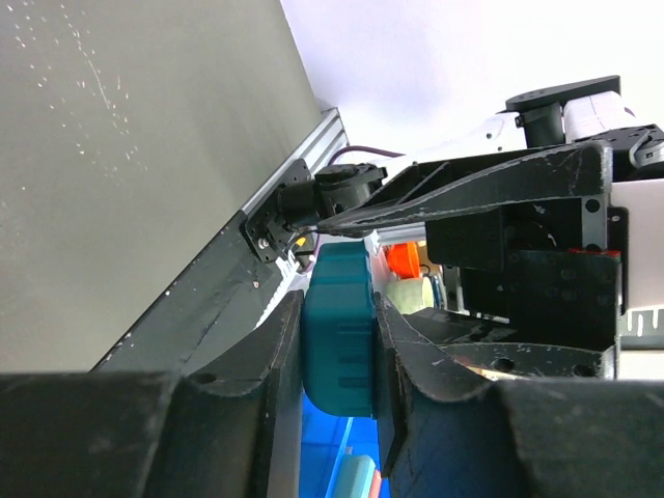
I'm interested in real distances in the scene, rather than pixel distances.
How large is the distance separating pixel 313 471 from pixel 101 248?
319 millimetres

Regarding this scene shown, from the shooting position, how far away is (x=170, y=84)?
1.340 feet

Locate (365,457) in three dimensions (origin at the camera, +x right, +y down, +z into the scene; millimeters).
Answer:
(31, 228, 443)

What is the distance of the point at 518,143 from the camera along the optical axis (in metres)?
0.499

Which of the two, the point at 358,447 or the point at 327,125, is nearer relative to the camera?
the point at 358,447

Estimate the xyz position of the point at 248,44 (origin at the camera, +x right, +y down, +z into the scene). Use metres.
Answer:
(-0.121, -0.279, 0.546)

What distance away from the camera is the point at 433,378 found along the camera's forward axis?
0.075m

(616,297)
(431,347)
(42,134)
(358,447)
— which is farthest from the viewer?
(358,447)

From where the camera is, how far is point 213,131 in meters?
0.461

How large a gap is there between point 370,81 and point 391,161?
1.057ft

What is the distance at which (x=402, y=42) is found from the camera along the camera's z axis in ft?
2.233

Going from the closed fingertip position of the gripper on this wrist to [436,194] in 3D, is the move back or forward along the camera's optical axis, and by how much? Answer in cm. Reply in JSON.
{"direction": "forward", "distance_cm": 3.1}

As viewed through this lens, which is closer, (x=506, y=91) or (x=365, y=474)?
(x=365, y=474)

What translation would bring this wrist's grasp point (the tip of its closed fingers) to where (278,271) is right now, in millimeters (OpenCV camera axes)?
(-79, 10, 391)

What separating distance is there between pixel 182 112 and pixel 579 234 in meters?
0.385

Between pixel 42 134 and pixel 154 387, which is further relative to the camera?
pixel 42 134

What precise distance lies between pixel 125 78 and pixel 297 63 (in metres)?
0.369

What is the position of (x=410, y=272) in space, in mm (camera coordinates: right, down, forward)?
(165, 51, 917)

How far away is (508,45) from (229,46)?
0.441 metres

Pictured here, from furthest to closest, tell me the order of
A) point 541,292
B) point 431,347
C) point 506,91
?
point 506,91 > point 541,292 > point 431,347

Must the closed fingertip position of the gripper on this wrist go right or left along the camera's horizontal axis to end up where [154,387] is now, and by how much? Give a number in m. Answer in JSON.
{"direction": "left", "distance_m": 0.017}

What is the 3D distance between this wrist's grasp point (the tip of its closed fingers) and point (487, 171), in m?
0.088

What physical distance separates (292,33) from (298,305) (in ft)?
2.182

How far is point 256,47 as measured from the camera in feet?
1.853

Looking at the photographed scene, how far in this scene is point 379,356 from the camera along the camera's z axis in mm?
106

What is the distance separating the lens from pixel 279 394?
0.221 ft

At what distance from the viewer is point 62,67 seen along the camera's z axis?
309 mm
